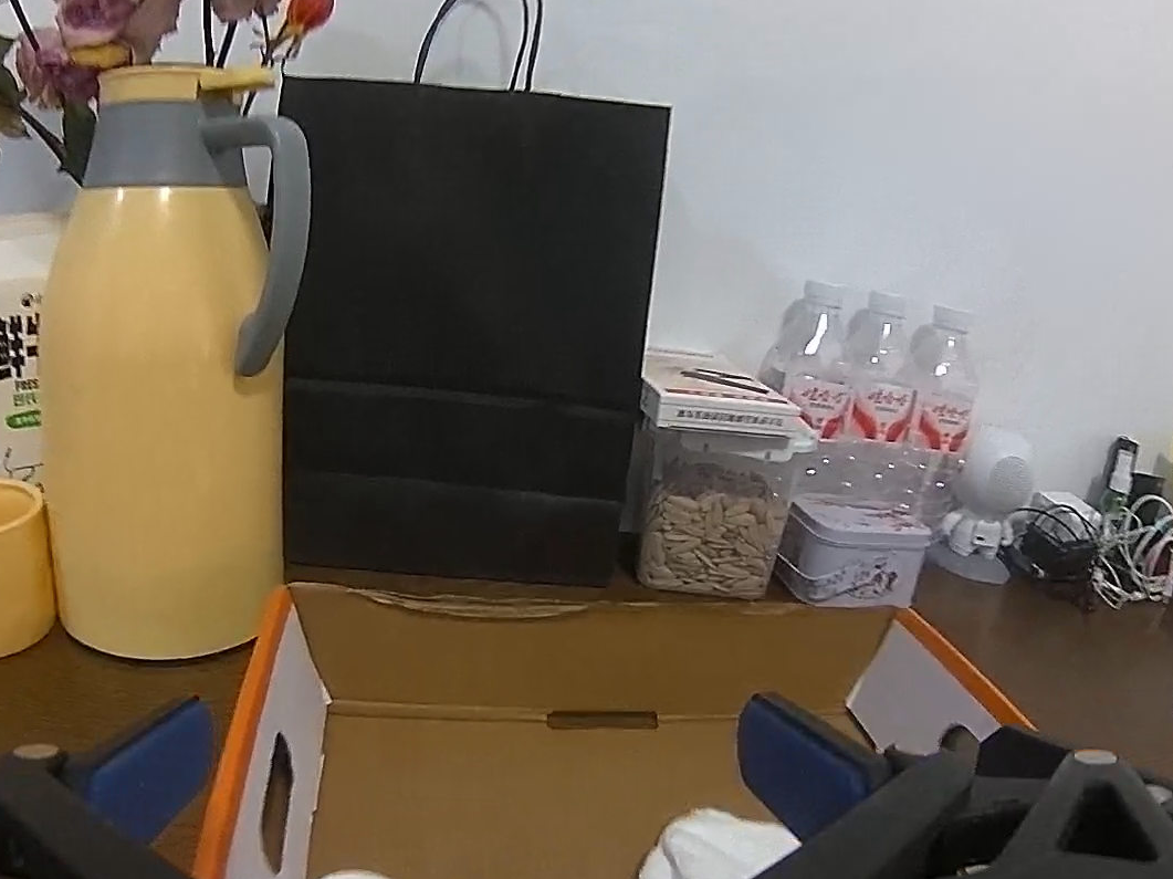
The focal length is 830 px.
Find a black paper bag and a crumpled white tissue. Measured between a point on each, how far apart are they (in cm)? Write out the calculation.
Black paper bag: pixel (471, 334), depth ≈ 52.8 cm
Crumpled white tissue: pixel (715, 849), depth ≈ 31.0 cm
Difference across the image ≈ 27.1 cm
Depth difference = 52.8 - 31.0 = 21.8 cm
Straight-line distance = √(difference across the image² + depth difference²) = √(27.1² + 21.8²) = 34.8 cm
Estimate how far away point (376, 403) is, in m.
0.539
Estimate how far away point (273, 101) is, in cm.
54.5
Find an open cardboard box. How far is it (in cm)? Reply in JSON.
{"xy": [592, 631], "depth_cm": 39.6}
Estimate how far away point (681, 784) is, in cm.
37.3
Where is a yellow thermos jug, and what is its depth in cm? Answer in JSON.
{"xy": [160, 435], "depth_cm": 38.9}
